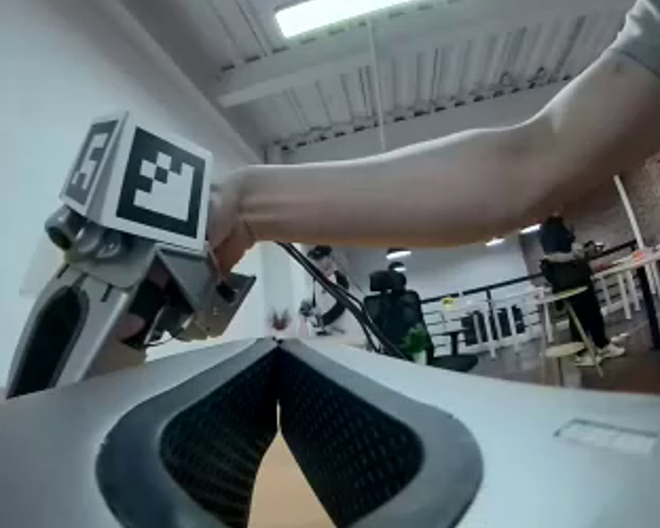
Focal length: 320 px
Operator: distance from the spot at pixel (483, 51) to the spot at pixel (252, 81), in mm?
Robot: 1798 millimeters
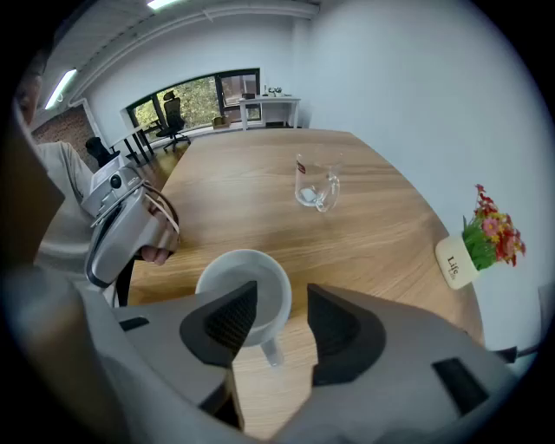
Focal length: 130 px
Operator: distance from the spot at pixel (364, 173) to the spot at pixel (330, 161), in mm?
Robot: 107 millimeters
